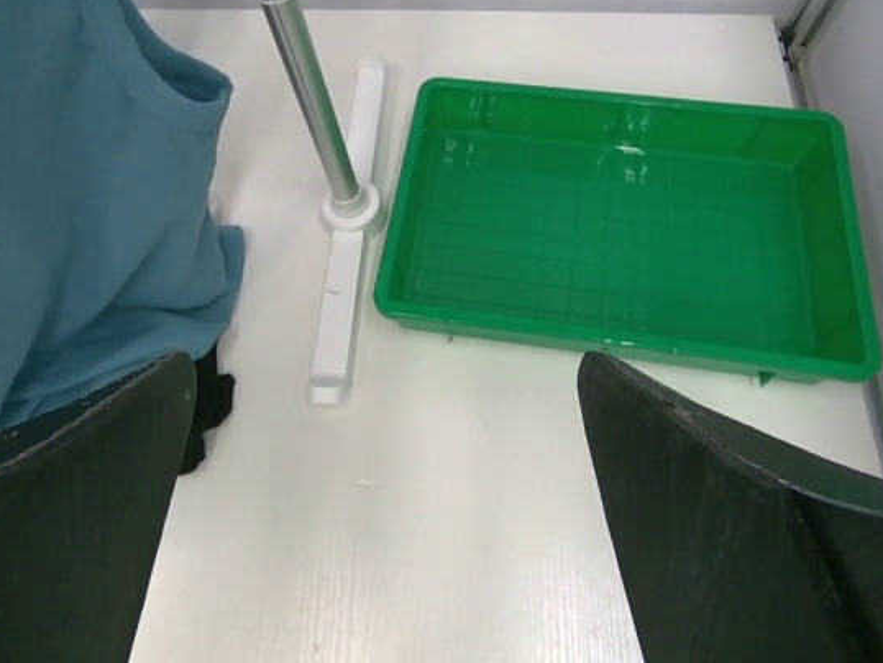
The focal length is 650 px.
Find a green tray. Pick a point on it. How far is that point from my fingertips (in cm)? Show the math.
Where the fingertips would meet: pixel (384, 362), depth ~ 14.9 cm
Green tray: pixel (680, 232), depth ~ 58.1 cm
Forward = object depth - fingertip depth = 58.1 - 14.9 = 43.2 cm
Right of the fingertips ~ 25.7 cm
Down from the fingertips ~ -5.9 cm
Total distance = sqrt(forward**2 + right**2 + down**2) = sqrt(43.2**2 + 25.7**2 + (-5.9)**2) = 50.6 cm
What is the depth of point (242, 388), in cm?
54.2
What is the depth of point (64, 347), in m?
0.482
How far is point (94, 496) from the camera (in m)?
0.099
